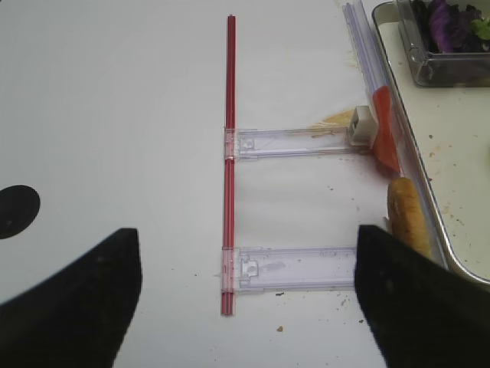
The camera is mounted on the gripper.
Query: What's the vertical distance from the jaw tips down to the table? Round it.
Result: 21 cm
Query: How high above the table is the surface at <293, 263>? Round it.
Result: 0 cm
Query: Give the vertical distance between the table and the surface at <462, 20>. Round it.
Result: 3 cm
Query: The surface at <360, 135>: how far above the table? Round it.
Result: 2 cm
